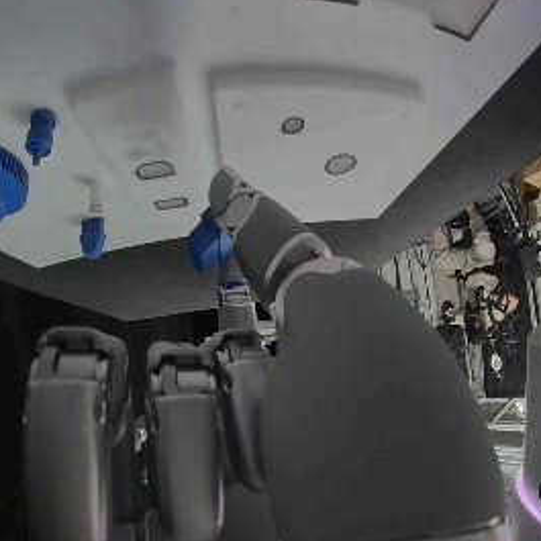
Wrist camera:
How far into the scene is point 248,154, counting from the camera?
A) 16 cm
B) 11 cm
A
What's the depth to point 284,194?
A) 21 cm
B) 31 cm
A
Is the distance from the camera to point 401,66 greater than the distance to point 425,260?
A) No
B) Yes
A
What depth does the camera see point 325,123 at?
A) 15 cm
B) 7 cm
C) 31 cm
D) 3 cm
A
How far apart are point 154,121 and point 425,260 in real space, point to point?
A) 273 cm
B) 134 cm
A
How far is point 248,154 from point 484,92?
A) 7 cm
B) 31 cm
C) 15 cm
C
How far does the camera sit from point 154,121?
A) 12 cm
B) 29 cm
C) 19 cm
A
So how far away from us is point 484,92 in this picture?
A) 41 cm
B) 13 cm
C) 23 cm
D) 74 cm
B
